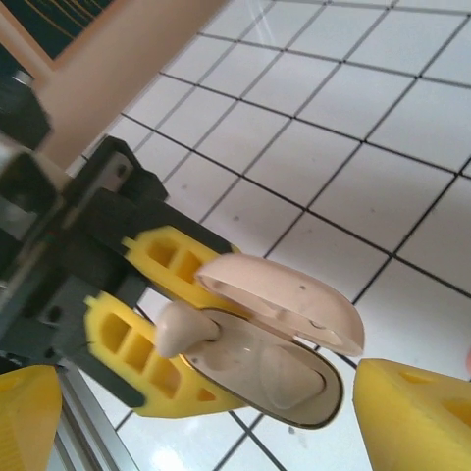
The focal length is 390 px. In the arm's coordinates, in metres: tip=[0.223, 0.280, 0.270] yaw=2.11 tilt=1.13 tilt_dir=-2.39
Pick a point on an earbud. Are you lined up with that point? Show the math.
Earbud: at (183, 326)
Spot straight below the gripper: (246, 407)
Error right in the picture ≈ -0.010 m
Error up in the picture ≈ 0.019 m
Picture right, in the arm's axes = (cos(yaw), sin(yaw)) = (cos(2.11), sin(2.11)) = (-0.513, 0.858)
Picture up, in the arm's axes = (-sin(yaw), cos(yaw)) = (-0.858, -0.513)
Move = error right × picture right + error up × picture up = -0.010 × (-0.513, 0.858) + 0.019 × (-0.858, -0.513) = (-0.011, -0.018) m
Target = tip + move = (0.223, 0.280) + (-0.011, -0.018) = (0.212, 0.262) m
Distance to move = √((-0.011)² + (-0.018)²) = 0.021 m
Lined up (within 0.02 m)? 0.021 ≥ 0.02, so no
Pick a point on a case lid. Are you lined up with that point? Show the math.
Case lid: at (287, 299)
Spot straight below the gripper: (246, 407)
Error right in the picture ≈ 0.021 m
Error up in the picture ≈ 0.023 m
Picture right, in the arm's axes = (cos(yaw), sin(yaw)) = (cos(2.11), sin(2.11)) = (-0.513, 0.858)
Picture up, in the arm's axes = (-sin(yaw), cos(yaw)) = (-0.858, -0.513)
Move = error right × picture right + error up × picture up = 0.021 × (-0.513, 0.858) + 0.023 × (-0.858, -0.513) = (-0.031, 0.006) m
Target = tip + move = (0.223, 0.280) + (-0.031, 0.006) = (0.192, 0.286) m
Distance to move = √((-0.031)² + 0.006²) = 0.032 m
Lined up (within 0.02 m)? 0.032 ≥ 0.02, so no
